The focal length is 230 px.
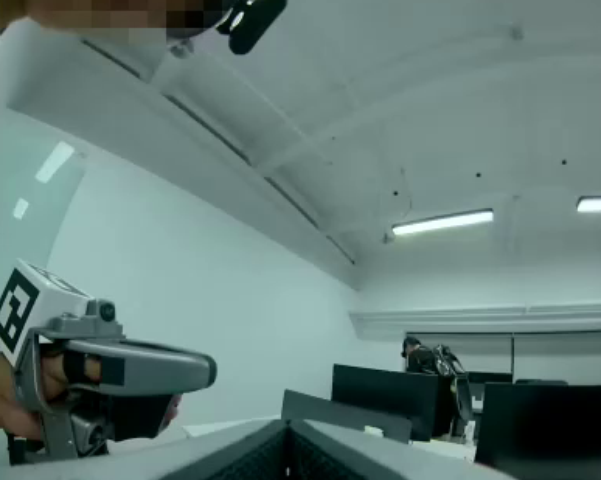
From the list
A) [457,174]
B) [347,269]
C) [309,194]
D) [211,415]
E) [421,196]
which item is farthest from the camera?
[347,269]

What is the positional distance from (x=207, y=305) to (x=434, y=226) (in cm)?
268.1

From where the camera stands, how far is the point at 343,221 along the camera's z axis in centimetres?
375.7

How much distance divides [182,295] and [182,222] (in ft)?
2.186

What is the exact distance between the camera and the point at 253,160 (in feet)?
9.778

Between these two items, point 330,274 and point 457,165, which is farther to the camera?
point 330,274

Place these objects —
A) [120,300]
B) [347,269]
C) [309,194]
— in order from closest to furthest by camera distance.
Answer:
[120,300], [309,194], [347,269]

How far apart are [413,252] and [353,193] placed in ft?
5.700

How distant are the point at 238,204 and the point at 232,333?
1.423 meters

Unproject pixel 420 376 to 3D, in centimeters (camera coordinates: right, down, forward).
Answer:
(65.5, 69.3, 103.2)

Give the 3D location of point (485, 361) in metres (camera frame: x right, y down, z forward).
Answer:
(2.997, 1.734, 2.854)

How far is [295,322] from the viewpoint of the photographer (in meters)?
2.890

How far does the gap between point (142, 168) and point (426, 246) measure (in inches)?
170.20

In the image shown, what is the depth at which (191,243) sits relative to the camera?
6.732ft

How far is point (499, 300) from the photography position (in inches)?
116.03

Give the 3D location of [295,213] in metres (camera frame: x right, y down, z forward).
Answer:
(-0.065, -0.378, 3.403)

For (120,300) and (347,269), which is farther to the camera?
(347,269)

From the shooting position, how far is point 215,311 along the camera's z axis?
80.22 inches

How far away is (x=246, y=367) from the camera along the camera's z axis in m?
2.110

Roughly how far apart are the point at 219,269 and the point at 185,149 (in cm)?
128.7

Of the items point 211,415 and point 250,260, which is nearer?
point 211,415

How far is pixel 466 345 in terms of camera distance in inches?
123.96

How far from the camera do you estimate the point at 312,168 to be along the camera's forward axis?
10.333ft
